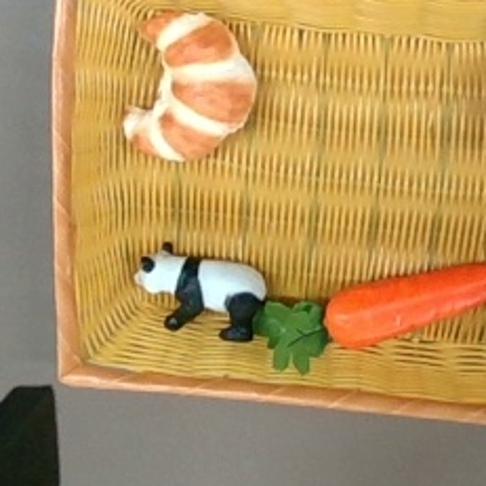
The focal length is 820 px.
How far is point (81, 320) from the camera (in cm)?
54.5
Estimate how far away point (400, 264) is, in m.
0.583
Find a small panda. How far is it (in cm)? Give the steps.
Position in the image: (203, 285)
Endpoints: (135, 276), (258, 312)
Size in the image = sqrt((258 - 135)^2 + (312 - 276)^2) = 128 px
Actual size ≈ 8.8 cm
Distance from the camera = focal length * actual size / size in the image = 820 * 8.8 / 128 = 56.4 cm
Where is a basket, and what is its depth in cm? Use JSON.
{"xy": [375, 165], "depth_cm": 57.4}
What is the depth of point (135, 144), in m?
0.544
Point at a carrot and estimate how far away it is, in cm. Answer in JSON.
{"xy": [367, 312], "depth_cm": 55.4}
